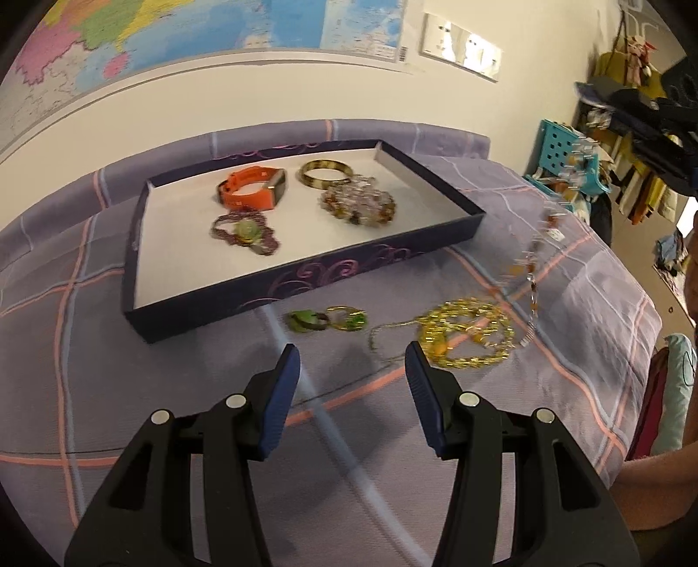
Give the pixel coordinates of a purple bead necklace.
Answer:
[244,231]

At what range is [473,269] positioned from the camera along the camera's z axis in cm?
21.5

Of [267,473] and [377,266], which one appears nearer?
[267,473]

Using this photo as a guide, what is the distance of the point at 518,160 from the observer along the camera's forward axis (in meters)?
0.668

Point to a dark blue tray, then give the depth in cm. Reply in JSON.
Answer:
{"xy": [305, 279], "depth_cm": 16.5}

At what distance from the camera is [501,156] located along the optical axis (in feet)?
2.022

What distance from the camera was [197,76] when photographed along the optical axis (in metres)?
0.216

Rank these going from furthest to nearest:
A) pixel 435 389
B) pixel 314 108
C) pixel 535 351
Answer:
pixel 314 108
pixel 535 351
pixel 435 389

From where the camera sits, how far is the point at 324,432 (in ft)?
0.381

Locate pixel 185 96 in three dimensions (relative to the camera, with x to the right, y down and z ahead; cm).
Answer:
(-20.6, -23.0, 22.5)

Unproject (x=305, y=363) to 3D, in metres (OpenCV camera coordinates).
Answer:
(-0.025, 0.045, 0.141)

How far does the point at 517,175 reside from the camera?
0.433 meters

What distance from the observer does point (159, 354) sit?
0.413 ft

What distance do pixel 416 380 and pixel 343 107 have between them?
1.297ft

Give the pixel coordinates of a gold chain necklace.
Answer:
[467,337]

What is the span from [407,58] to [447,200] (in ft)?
0.945

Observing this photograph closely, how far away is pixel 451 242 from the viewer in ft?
0.759

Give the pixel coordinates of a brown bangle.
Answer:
[325, 174]

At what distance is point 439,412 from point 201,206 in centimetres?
25.2

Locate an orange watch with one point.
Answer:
(250, 187)

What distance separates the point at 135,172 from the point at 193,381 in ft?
0.936

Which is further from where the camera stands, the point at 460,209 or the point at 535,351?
the point at 460,209
